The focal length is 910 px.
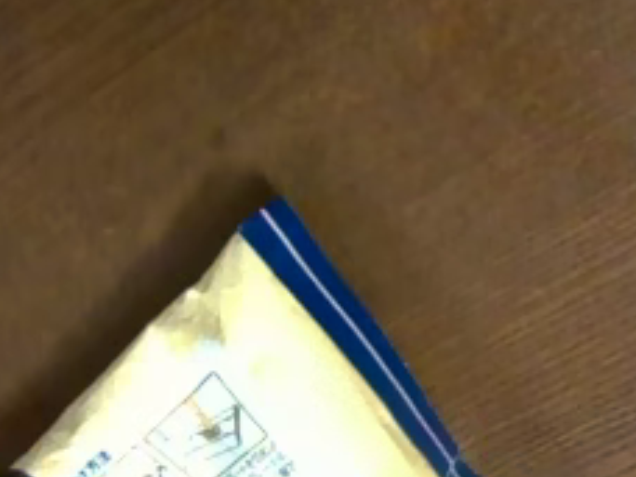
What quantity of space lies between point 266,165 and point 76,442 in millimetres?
80

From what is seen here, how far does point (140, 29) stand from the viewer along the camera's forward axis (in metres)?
0.225

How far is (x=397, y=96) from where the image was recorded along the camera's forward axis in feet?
0.696

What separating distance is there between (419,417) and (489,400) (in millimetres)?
19

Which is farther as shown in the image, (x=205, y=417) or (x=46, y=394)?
(x=46, y=394)

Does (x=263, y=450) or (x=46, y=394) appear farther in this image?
(x=46, y=394)

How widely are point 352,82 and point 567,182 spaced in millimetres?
56

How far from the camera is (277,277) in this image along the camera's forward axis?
20.7 centimetres

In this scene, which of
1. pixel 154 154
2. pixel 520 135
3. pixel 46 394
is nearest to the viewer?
pixel 520 135

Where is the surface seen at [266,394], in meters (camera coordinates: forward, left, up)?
(0.212, 0.010, -0.035)

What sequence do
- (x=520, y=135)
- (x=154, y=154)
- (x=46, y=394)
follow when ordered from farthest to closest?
1. (x=46, y=394)
2. (x=154, y=154)
3. (x=520, y=135)

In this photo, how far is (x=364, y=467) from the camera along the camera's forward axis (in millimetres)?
212

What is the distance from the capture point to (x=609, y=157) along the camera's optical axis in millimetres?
203

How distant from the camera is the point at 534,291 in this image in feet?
0.711

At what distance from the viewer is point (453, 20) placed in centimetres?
20.4

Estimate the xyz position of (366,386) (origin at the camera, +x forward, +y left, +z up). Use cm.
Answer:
(21.1, -1.2, -3.4)

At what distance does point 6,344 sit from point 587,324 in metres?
0.153

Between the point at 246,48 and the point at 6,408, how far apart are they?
0.122 meters

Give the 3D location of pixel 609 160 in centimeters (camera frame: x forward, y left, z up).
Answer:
(20.3, -6.8, 1.8)

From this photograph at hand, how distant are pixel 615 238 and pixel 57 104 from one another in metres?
0.140

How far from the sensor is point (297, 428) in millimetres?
213

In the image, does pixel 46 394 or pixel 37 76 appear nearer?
pixel 37 76

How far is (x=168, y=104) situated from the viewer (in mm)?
228
